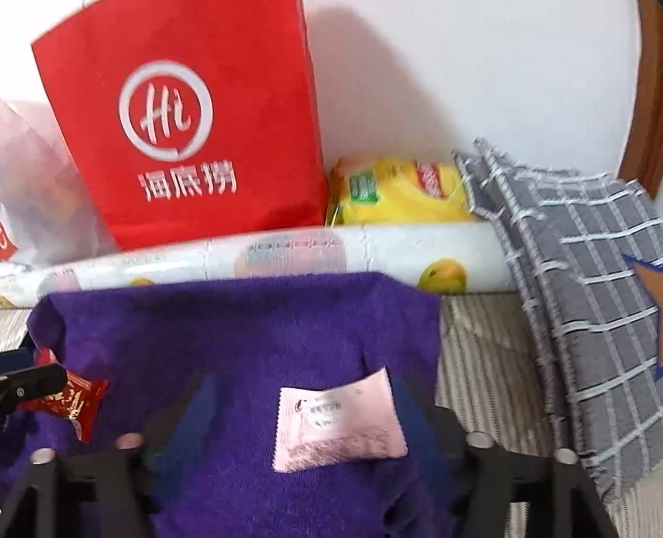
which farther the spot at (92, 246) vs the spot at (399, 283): the spot at (92, 246)
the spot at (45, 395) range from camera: 12.4 cm
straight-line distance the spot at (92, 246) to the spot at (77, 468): 32.5 cm
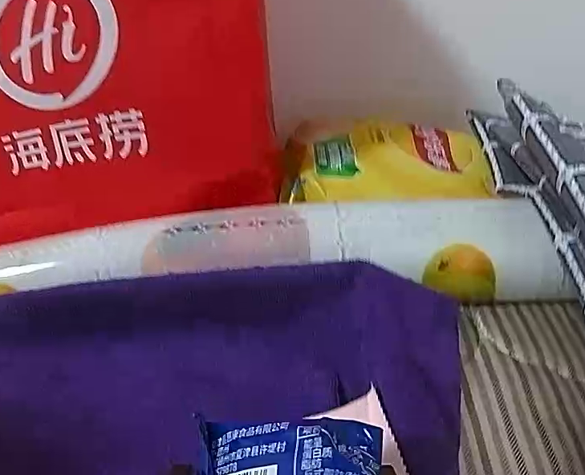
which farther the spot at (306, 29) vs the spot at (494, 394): the spot at (306, 29)
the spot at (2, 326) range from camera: 23.0 cm
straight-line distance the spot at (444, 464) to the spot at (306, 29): 31.4 cm
